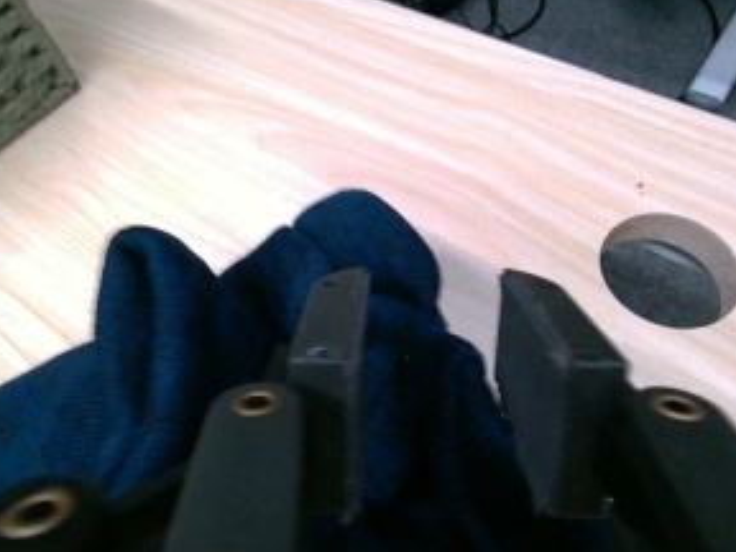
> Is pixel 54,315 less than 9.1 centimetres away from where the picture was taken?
No
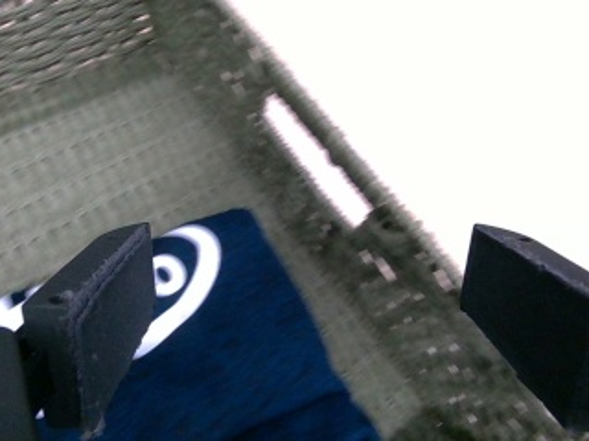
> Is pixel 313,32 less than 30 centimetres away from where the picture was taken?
No
